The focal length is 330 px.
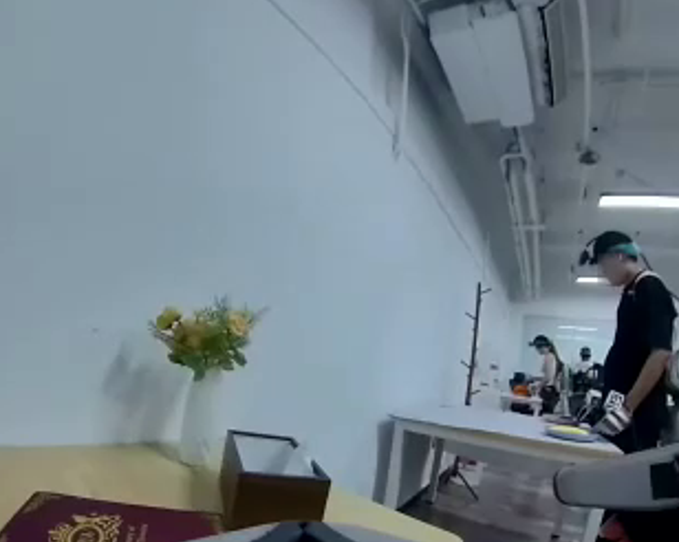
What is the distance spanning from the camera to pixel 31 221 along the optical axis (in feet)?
1.484

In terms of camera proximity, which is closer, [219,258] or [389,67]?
[219,258]

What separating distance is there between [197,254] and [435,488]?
87.56 inches

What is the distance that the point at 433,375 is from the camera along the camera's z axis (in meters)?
2.054

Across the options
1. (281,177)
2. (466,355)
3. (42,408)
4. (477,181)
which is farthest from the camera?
(477,181)

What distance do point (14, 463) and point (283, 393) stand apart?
2.320 feet

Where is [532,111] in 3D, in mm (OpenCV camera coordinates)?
(1406, -1225, 2335)

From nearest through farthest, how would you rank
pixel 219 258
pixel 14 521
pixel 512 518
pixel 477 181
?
pixel 14 521
pixel 219 258
pixel 512 518
pixel 477 181

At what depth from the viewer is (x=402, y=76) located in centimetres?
205.1

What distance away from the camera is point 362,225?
1416 millimetres

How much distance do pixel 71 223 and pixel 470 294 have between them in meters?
3.000

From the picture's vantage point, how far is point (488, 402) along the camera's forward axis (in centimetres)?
321.9

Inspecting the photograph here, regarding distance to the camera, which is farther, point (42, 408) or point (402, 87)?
point (402, 87)

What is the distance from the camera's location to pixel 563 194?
3.934 m

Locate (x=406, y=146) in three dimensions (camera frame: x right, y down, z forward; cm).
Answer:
(38.3, -71.6, 194.1)

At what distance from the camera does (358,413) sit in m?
1.274

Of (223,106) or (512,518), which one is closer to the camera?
(223,106)

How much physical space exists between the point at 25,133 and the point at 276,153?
2.196 ft

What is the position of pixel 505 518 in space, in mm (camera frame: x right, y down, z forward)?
(1229, 1627, 1792)

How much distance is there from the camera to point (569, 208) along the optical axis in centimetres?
405.0

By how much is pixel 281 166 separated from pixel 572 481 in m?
1.027

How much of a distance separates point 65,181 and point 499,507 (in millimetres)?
2954

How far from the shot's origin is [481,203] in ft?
12.290
